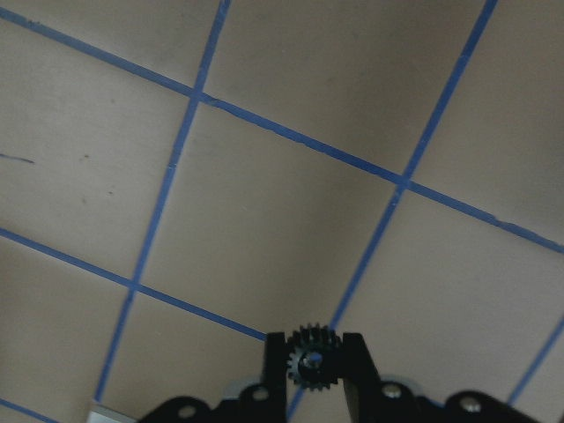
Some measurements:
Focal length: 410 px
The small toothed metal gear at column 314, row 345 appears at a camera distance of 14.5 cm.
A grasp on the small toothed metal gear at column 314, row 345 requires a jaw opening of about 1.6 cm.
